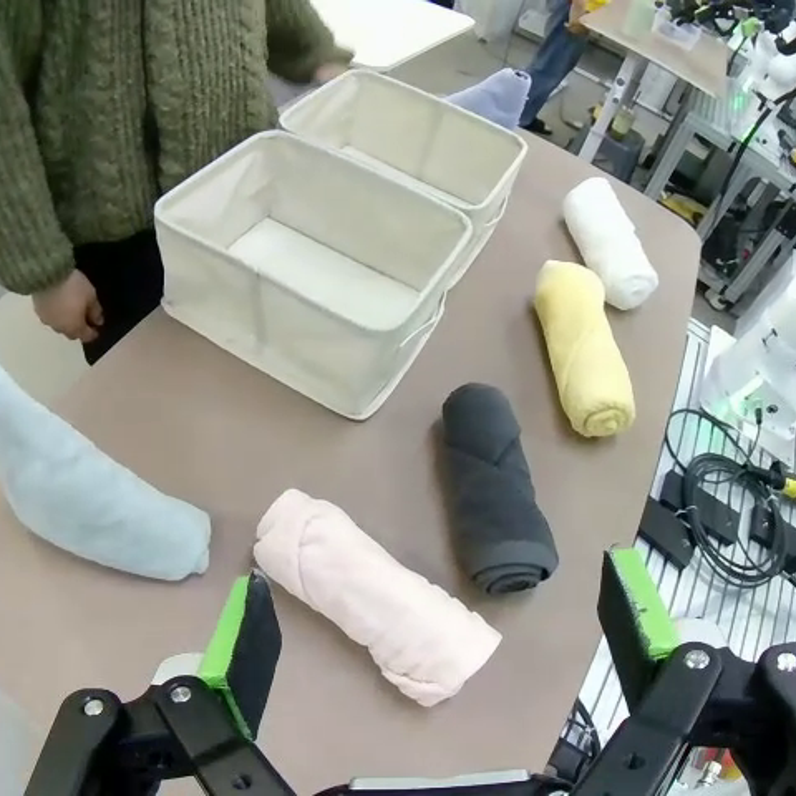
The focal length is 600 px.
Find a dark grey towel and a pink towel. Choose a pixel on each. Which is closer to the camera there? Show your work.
Dark grey towel: at (503, 539), depth ≈ 50.4 cm
Pink towel: at (427, 642), depth ≈ 44.0 cm
Depths: 44.0 < 50.4
Closer to the camera: pink towel
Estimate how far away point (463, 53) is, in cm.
333.0
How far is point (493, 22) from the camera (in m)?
3.29
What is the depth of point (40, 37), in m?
0.46
